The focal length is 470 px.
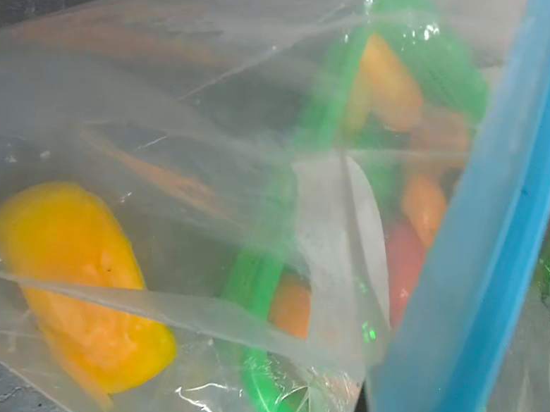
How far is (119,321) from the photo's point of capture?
274 mm

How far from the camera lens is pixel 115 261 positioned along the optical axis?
0.269 m

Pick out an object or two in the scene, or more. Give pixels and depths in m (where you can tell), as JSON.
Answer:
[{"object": "smooth orange mango", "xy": [77, 280], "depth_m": 0.266}, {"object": "clear crinkled plastic zip-top bag", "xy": [158, 74]}]

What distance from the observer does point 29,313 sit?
285 millimetres

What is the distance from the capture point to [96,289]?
0.263m
